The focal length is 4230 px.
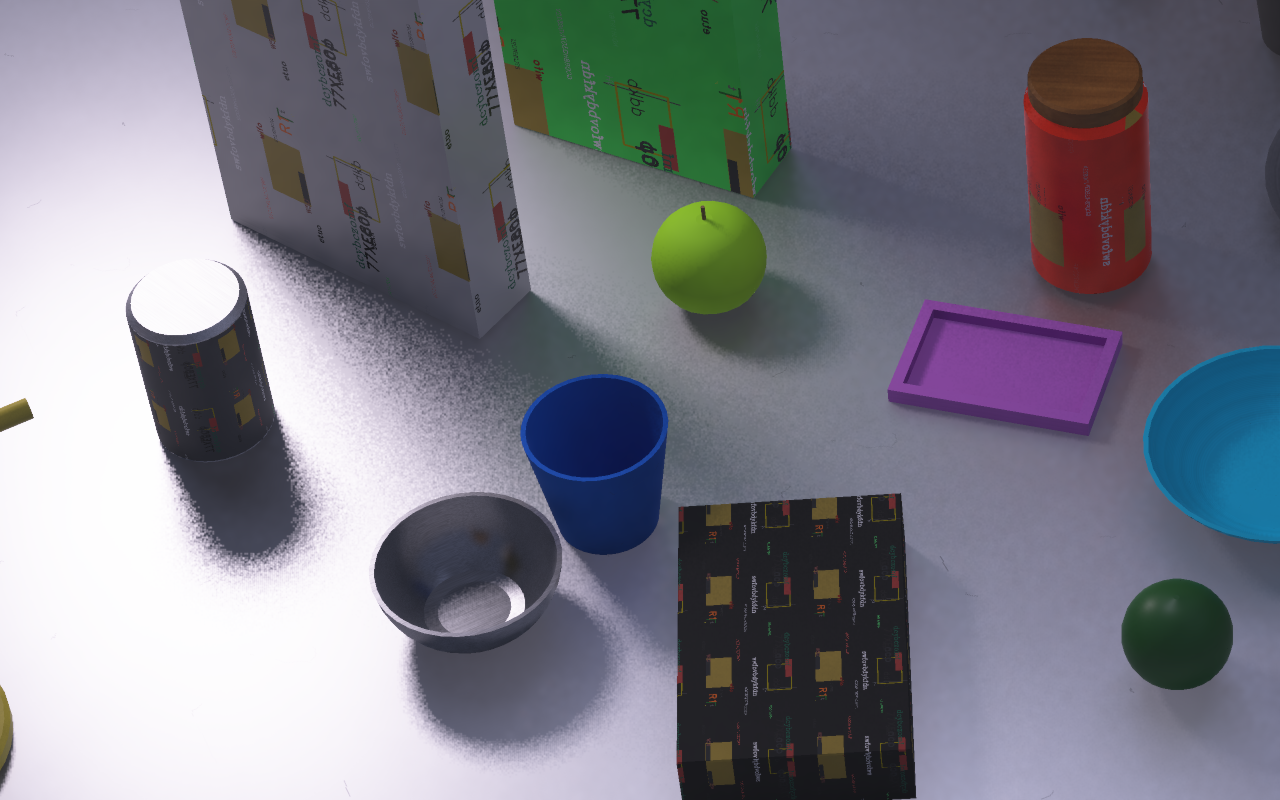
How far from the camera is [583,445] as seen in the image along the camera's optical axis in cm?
253.0

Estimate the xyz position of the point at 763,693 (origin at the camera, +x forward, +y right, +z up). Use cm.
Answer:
(236.5, 6.9, -16.4)

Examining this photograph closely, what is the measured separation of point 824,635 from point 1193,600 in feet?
0.683

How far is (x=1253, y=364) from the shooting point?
2.529 m

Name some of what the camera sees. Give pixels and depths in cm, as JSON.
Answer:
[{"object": "bowl", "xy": [466, 571], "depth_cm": 250.5}, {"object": "ball", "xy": [1177, 634], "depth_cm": 234.8}]

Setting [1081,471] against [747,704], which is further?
[1081,471]

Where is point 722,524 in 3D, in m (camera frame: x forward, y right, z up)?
(2.458, 0.048, -0.072)

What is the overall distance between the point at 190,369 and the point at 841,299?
0.412m

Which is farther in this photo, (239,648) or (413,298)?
(413,298)

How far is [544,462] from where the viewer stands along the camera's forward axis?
250.8cm

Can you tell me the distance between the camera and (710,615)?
2410 mm

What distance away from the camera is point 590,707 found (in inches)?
95.58

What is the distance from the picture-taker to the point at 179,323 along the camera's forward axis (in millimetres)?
2527

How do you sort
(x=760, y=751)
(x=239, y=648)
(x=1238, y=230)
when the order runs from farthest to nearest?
(x=1238, y=230)
(x=239, y=648)
(x=760, y=751)

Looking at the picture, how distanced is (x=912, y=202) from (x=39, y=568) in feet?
1.969

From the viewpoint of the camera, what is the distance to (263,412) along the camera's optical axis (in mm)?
2593

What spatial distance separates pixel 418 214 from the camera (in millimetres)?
2600

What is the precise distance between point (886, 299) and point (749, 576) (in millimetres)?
280
